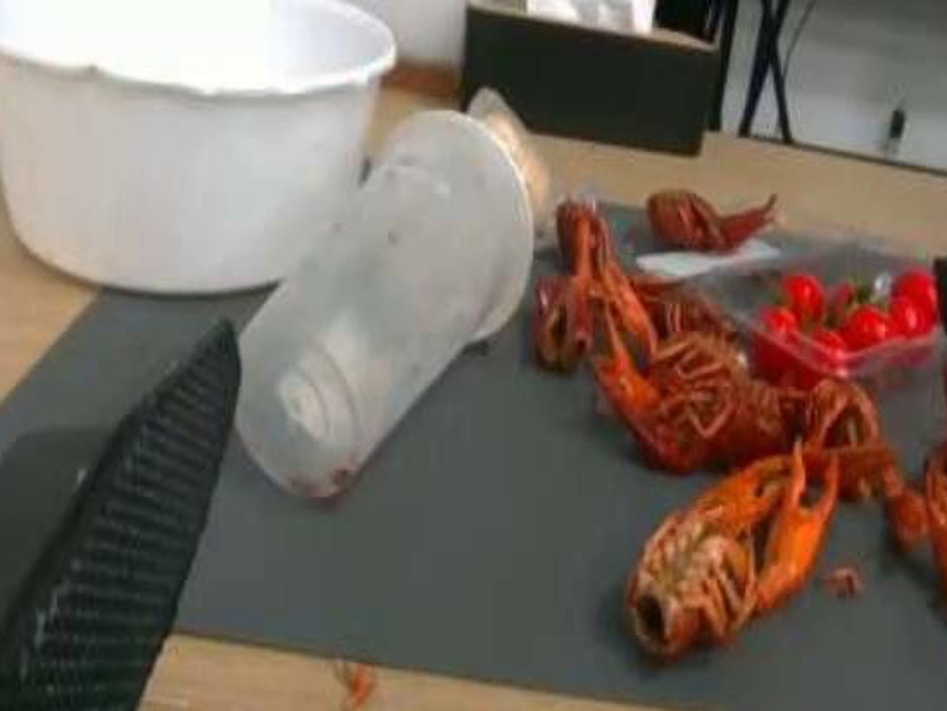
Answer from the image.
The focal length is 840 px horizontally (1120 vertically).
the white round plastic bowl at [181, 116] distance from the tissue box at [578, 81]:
43 cm.
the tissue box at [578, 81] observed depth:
75 cm.
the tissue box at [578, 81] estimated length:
23 cm.
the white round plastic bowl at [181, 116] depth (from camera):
38 cm.
